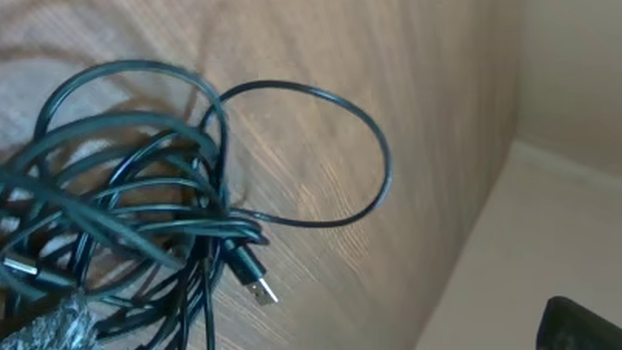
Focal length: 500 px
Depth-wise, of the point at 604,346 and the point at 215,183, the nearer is the point at 604,346.
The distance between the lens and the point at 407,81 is 39.5cm.
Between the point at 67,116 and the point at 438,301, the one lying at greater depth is the point at 438,301.
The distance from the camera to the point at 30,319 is 7.9cm.
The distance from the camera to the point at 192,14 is 19.7cm.
